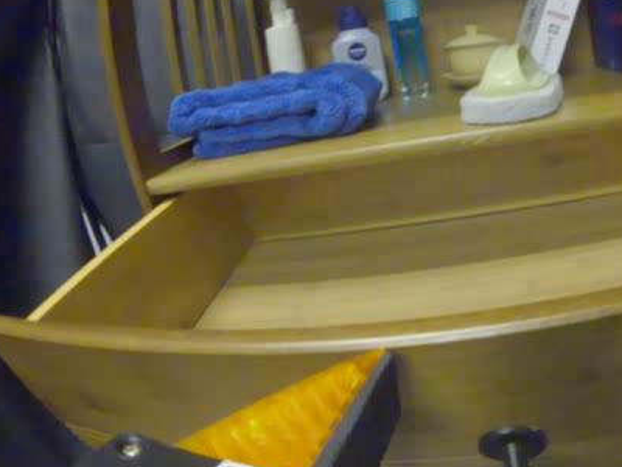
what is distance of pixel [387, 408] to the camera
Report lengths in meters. approximately 0.138 metres
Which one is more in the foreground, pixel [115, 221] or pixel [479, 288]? pixel [479, 288]
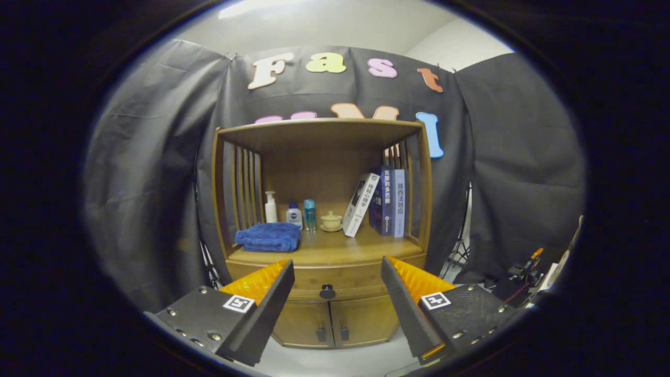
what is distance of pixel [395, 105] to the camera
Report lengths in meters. approximately 0.799 metres
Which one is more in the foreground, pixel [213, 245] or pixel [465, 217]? pixel [213, 245]
